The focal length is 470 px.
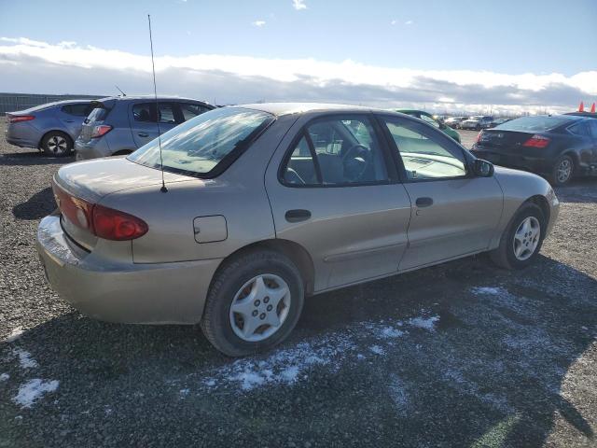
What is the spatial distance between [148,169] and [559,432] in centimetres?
286

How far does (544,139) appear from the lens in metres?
9.43

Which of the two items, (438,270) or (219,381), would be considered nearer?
(219,381)

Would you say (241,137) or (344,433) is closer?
(344,433)

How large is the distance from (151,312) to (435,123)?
13.1 meters

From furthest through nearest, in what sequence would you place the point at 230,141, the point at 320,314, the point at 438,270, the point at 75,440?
the point at 438,270 → the point at 320,314 → the point at 230,141 → the point at 75,440

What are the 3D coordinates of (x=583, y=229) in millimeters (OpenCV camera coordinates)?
(3918, 71, 6488)

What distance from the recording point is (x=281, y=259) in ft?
9.75

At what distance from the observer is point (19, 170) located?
9.45 m

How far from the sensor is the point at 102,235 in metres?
2.56

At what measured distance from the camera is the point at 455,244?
408cm

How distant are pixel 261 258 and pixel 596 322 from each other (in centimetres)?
279

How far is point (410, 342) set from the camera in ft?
10.9

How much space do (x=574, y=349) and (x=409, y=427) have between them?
5.30 feet

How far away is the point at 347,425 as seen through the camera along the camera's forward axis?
2449mm

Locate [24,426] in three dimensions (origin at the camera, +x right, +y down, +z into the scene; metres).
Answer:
(-1.35, 0.99, 2.32)

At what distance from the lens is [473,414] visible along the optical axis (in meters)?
2.58

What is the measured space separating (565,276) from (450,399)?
2705 millimetres

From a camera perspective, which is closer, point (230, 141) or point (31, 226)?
point (230, 141)

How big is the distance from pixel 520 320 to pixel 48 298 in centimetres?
369

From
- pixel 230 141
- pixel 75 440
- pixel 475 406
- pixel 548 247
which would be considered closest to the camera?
pixel 75 440

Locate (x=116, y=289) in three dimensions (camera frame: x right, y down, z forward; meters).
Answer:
(-0.99, 0.36, 2.56)

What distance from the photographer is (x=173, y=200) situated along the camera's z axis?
262 centimetres
